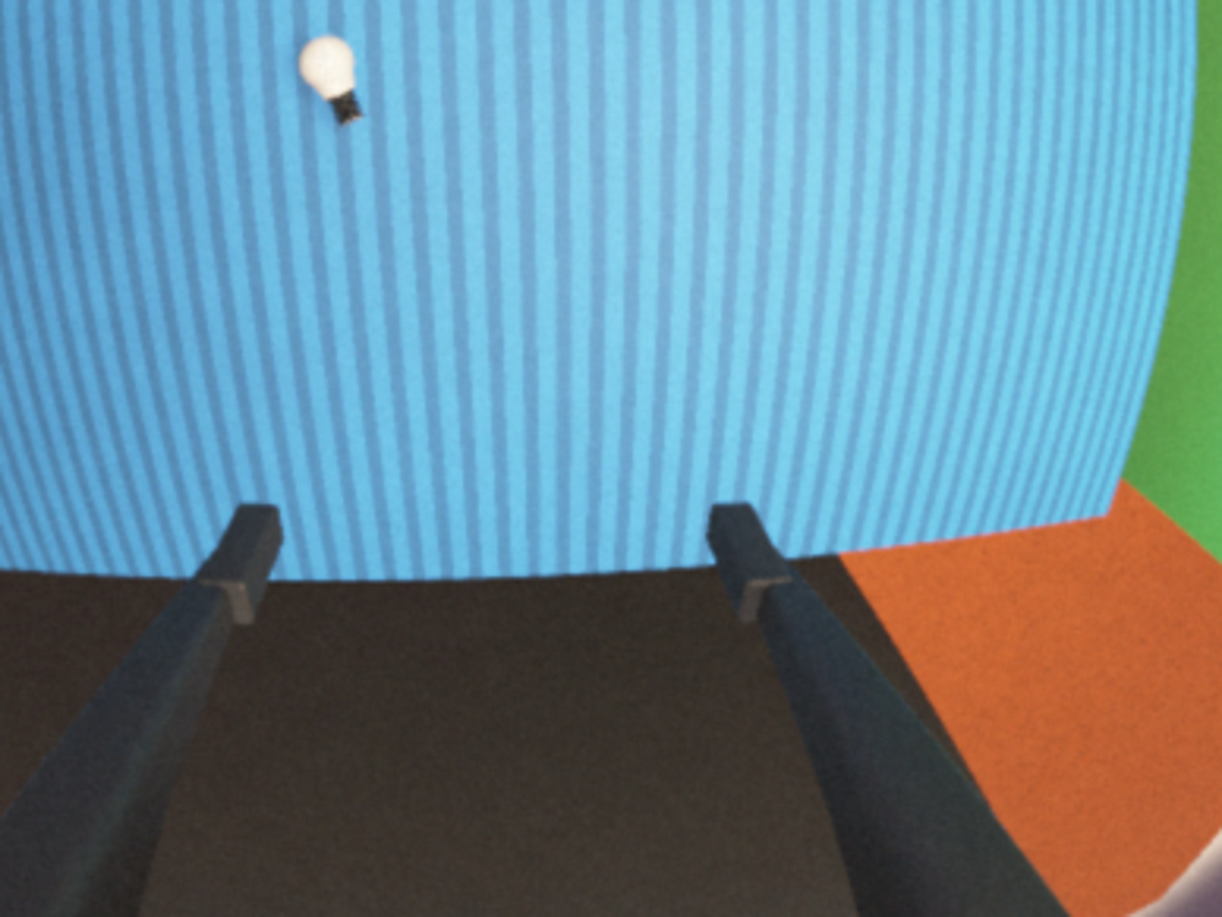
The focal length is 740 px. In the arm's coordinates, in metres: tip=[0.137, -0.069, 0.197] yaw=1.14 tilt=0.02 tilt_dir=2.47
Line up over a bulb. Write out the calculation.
Bulb: pixel (332, 77)
Going straight down, the gripper lands at: (492, 243)
Offset right in the image ≈ -0.057 m
Offset up in the image ≈ 0.067 m
Image right, in the arm's axes = (cos(yaw), sin(yaw)) = (cos(1.14), sin(1.14)) = (0.418, 0.909)
Image up, in the arm's axes = (-sin(yaw), cos(yaw)) = (-0.909, 0.418)
Move = offset right · image right + offset up · image up = -0.057 · (0.418, 0.909) + 0.067 · (-0.909, 0.418) = (-0.085, -0.024) m
New position = tip + move = (0.137, -0.069) + (-0.085, -0.024) = (0.052, -0.093) m
Length of the move = √((-0.085)² + (-0.024)²) = 0.088 m
Lined up before moving (within 0.02 m)? 0.088 ≥ 0.02, so no
